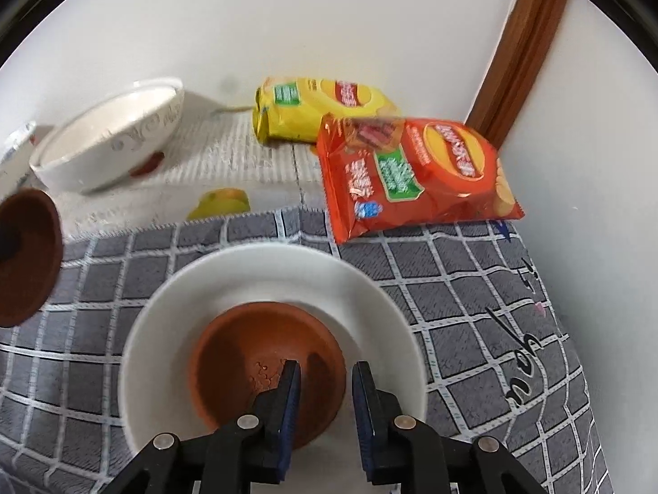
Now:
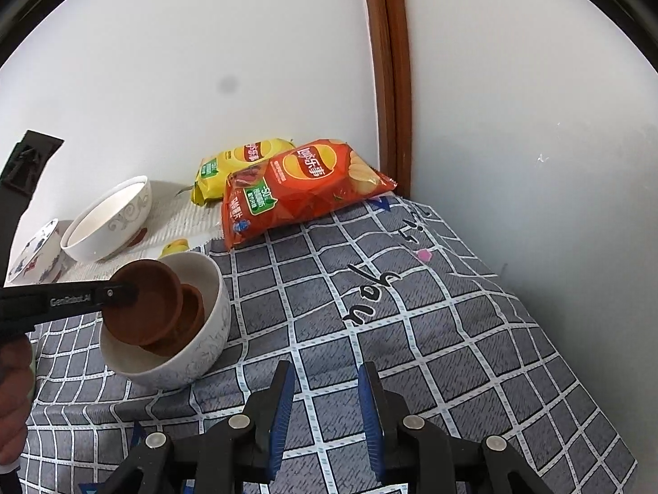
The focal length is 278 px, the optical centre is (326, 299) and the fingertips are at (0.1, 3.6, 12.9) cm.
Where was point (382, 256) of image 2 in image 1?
[521, 309]
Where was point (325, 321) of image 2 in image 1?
[492, 399]
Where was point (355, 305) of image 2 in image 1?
[513, 377]
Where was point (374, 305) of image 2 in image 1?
[529, 382]
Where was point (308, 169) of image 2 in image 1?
[456, 162]
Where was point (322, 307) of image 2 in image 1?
[478, 372]
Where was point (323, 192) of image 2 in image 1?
[471, 200]
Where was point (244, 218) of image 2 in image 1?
[376, 200]
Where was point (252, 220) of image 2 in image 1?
[387, 207]
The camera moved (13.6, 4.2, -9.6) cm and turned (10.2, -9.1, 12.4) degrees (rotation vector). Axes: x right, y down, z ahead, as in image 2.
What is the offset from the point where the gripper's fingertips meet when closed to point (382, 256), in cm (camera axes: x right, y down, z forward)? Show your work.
Match in image 1: (521, 309)
Lens distortion: too large to triangulate
Estimated depth ≈ 25.5 cm
Right of the camera ≈ 5.3 cm
Down from the camera ≈ -4.0 cm
From the fingertips = (right, down, depth) - fingertips = (5.3, -4.0, 25.5) - (0.1, 3.6, 12.9) = (5.2, -7.6, 12.6) cm
Would closing now pinch that exact spot? no
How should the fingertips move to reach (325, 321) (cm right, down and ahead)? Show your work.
Match in image 1: (492, 399)
Lens distortion: too large to triangulate
Estimated depth ≈ 20.9 cm
Right of the camera = (x - centre x) * depth / focal length = (325 - 326) * 20.9 / 278 = -0.1 cm
Down from the camera = (y - centre y) * depth / focal length = (321 - 299) * 20.9 / 278 = 1.7 cm
From the fingertips = (right, down, depth) - fingertips = (-0.1, 1.7, 20.9) - (0.1, 3.6, 12.9) = (-0.2, -1.9, 8.0) cm
Would closing now pinch that exact spot? no
